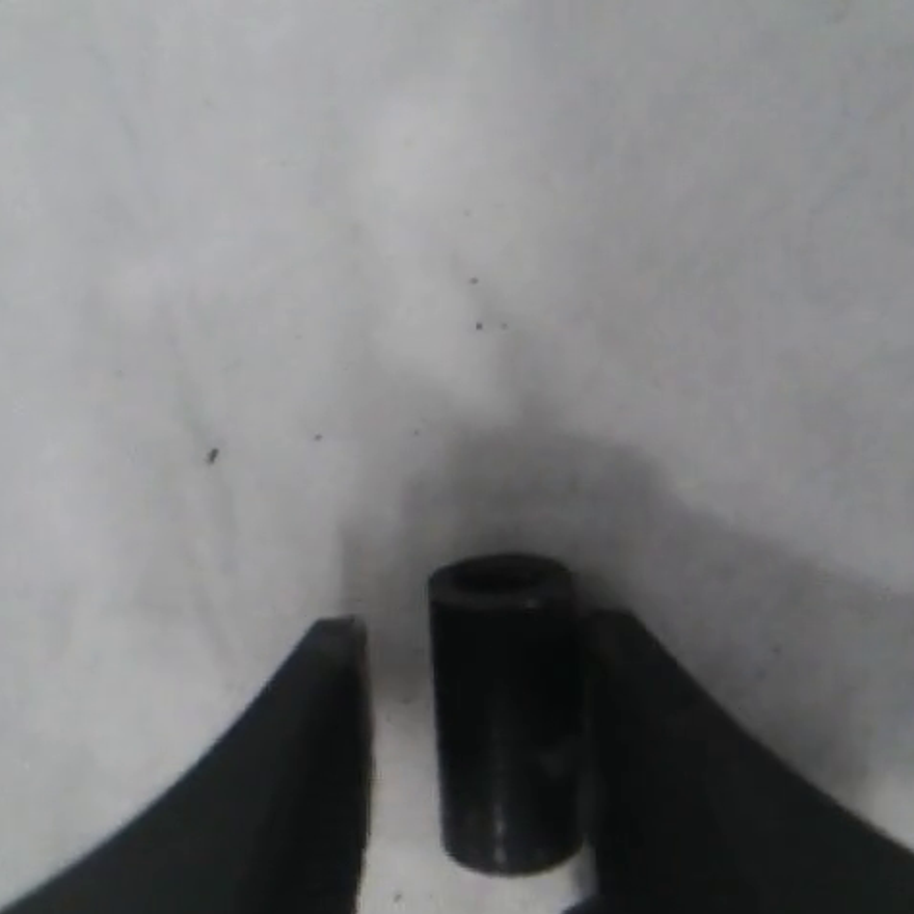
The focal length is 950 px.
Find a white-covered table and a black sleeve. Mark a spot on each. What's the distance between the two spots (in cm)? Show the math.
White-covered table: at (714, 232), depth ~ 11.4 cm
Black sleeve: at (506, 743), depth ~ 10.6 cm
Gap in the image plane ~ 6.3 cm
Depth gap = 11.4 - 10.6 = 0.8 cm
Distance = sqrt(gap in the image plane**2 + depth gap**2) = sqrt(6.3**2 + 0.8**2) = 6.4 cm
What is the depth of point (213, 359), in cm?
12.8
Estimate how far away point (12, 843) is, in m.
0.14
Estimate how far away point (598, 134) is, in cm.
11.4
